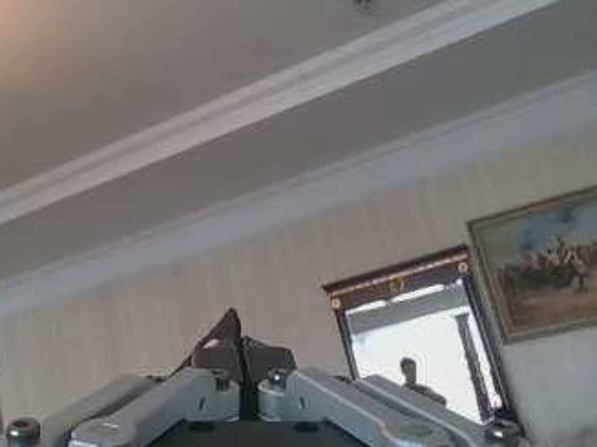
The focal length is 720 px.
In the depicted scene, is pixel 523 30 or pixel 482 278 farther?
pixel 482 278

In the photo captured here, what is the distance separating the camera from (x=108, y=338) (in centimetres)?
435.2

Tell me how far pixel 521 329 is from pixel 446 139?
3.287 ft

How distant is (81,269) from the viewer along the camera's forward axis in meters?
4.50

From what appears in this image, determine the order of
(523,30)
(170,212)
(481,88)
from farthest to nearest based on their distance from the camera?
(170,212) → (481,88) → (523,30)

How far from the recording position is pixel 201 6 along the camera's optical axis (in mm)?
2335

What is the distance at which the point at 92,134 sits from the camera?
3.07 metres

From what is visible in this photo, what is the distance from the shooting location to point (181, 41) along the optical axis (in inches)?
98.79

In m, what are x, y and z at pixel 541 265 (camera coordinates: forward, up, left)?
(3.534, -0.194, -1.122)

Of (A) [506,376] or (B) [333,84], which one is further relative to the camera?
(A) [506,376]

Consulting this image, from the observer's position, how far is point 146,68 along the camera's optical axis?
2636mm

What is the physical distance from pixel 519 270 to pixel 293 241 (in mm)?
1166

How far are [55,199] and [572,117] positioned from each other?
8.238ft

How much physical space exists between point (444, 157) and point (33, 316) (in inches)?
109.69

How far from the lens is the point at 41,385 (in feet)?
14.71

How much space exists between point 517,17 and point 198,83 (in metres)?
1.23

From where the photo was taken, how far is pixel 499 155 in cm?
368.3

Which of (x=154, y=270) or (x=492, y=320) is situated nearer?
(x=492, y=320)

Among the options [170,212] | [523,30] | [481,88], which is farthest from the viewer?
[170,212]

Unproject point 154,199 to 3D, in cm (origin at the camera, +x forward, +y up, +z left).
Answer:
(373.1, 12.5, 76.6)

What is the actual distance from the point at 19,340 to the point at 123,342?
84.4cm

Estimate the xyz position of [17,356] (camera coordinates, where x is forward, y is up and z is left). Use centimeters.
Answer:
(459.3, -89.3, 186.9)

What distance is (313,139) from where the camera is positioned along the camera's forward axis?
136.50 inches
